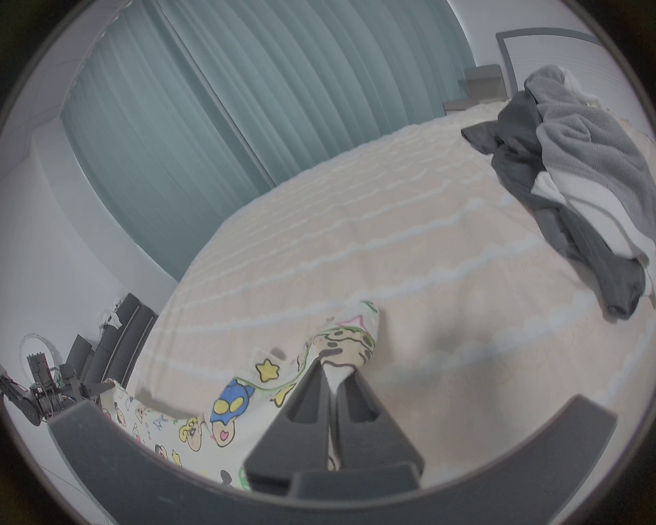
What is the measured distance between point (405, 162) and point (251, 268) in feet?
1.394

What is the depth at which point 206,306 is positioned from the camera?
0.331m

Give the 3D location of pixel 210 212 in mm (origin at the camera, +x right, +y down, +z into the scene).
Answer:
(-944, -406, 1242)

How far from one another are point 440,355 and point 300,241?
275mm

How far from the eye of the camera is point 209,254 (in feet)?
2.060

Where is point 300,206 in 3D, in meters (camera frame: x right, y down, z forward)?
(-0.074, -0.155, 0.472)

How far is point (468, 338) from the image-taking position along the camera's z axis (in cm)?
10.2

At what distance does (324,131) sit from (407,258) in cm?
109.4

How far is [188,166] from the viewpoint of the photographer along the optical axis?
38.39 inches

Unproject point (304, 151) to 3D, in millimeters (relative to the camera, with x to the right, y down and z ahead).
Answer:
(-144, -702, 1006)

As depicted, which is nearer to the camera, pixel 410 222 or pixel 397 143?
pixel 410 222

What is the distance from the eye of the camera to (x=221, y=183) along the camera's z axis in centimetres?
109.7

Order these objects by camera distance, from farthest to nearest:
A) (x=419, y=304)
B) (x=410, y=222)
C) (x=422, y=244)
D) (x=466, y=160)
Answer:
(x=466, y=160) > (x=410, y=222) > (x=422, y=244) > (x=419, y=304)

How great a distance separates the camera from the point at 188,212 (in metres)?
1.218

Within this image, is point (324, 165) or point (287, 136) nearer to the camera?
point (324, 165)

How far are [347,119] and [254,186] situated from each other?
757mm

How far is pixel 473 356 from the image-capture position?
93mm

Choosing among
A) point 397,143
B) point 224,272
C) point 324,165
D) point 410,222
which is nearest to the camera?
point 410,222

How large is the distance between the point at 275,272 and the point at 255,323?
0.093m

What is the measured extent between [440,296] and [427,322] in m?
0.027

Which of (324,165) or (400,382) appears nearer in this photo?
(400,382)

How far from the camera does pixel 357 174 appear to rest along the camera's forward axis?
44.9 centimetres

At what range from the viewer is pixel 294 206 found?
1.642ft
